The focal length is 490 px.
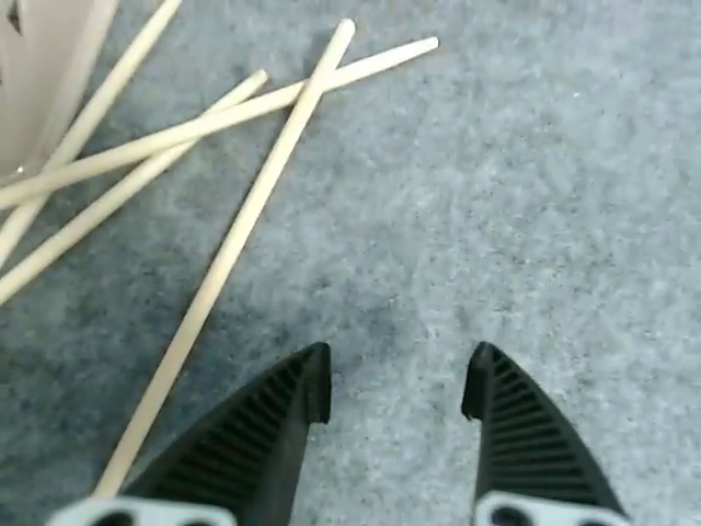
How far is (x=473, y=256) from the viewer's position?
0.536 feet

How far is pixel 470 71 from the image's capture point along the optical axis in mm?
182

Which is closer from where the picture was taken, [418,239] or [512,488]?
[512,488]

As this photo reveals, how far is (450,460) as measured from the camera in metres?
0.147

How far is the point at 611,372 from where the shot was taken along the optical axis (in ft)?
0.514

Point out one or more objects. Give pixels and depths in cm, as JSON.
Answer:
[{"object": "loose stick", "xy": [223, 258], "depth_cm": 15.4}]

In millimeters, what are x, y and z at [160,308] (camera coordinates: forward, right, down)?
(151, -61, 14)

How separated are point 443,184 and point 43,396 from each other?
13.8cm

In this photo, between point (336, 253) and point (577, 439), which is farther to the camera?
point (336, 253)

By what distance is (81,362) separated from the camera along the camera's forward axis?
0.145 m

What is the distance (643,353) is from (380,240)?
92mm

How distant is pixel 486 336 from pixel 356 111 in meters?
0.089

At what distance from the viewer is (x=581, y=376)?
0.510ft

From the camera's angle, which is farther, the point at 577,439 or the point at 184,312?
the point at 184,312

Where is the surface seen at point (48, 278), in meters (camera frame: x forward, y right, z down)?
(0.150, -0.095, 0.005)

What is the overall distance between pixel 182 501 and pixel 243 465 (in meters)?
0.012

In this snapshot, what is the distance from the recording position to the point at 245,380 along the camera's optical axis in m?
0.148

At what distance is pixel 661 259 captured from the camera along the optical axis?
0.168m
